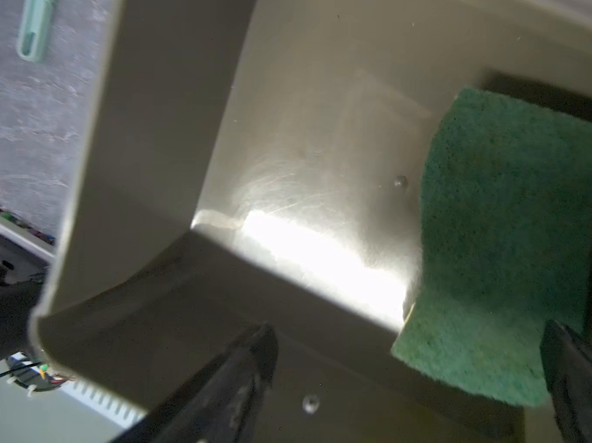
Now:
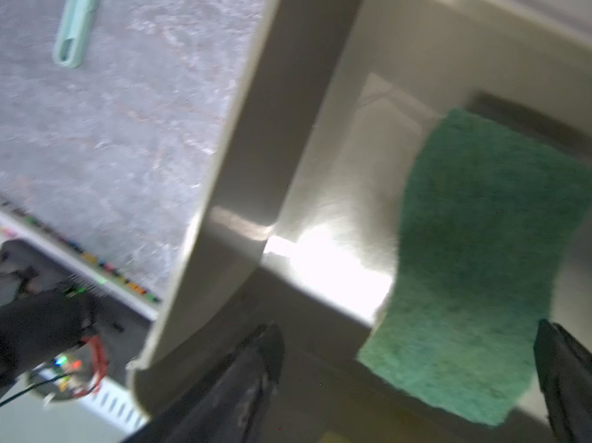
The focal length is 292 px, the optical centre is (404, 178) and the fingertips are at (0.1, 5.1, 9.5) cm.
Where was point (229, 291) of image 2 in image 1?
[152, 251]
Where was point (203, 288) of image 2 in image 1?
[112, 239]
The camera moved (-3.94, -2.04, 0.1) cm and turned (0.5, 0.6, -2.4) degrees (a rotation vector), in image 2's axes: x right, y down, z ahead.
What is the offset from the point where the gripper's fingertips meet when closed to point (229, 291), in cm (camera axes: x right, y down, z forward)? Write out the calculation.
Match in image 1: (152, 251)
Lens distortion: small
Without the rotation = (152, 251) rotated by (-0.5, -0.6, 2.4) degrees = (143, 244)
Parallax in x = 143 − 229 = -86 px
Pixels from centre = 143 − 404 = -261 px
Depth = (focal length × move right − pixels from centre × move ahead) / parallax = (292 × (-3.94) − (-261) × 0.1) / (-86) = (-1150.48 − (-26.1)) / (-86) = -1124.38 / (-86) = 13.1 cm
Right of the camera ≈ -7.9 cm
Down from the camera ≈ 4.7 cm
From the fingertips = (right, down, depth) − fingertips = (-7.9, 4.7, 13.1) − (0.1, 5.1, 9.5) = (-8.0, -0.4, 3.6) cm
Would closing now pinch that exact spot? no
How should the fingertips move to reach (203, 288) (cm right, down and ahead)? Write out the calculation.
Match in image 1: (112, 239)
Lens distortion: small
Without the rotation = (112, 239) rotated by (-0.5, -0.6, 2.4) degrees = (103, 230)
Parallax in x = 103 − 203 = -100 px
Pixels from centre = 103 − 404 = -301 px
Depth = (focal length × move right − pixels from centre × move ahead) / parallax = (292 × (-3.94) − (-301) × 0.1) / (-100) = (-1150.48 − (-30.1)) / (-100) = -1120.38 / (-100) = 11.2 cm
Right of the camera ≈ -7.7 cm
Down from the camera ≈ 3.9 cm
From the fingertips = (right, down, depth) − fingertips = (-7.7, 3.9, 11.2) − (0.1, 5.1, 9.5) = (-7.8, -1.2, 1.7) cm
Would closing now pinch that exact spot? no
